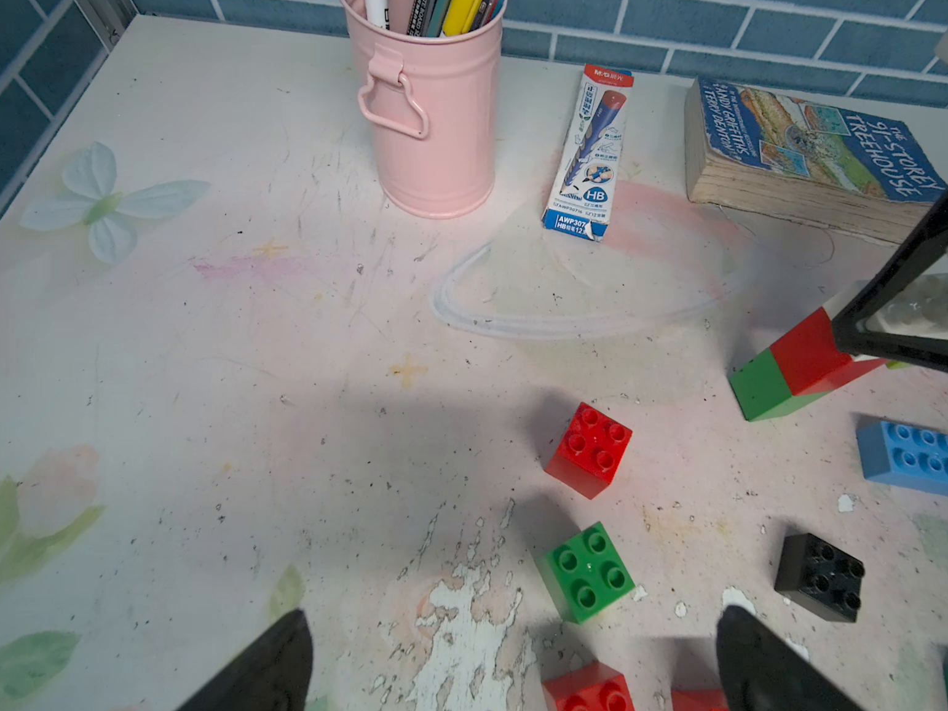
Which of the two gets the smaller horizontal pixel coordinate, the green brick at [586, 572] or the blue brick at [925, 458]?
(a) the blue brick
(b) the green brick
b
Would packing the black brick at [821, 575] away shrink the tally of items right of the gripper in the camera's view?
(a) no
(b) yes
b
Counting objects from the left edge of the photo, would the green brick at [586, 572] be counted before the black brick at [821, 575]?
(a) no
(b) yes
b
If you cut the picture in two and binned the half without the blue brick at [925, 458], which half, left or right, did you bin?
(a) right
(b) left
b
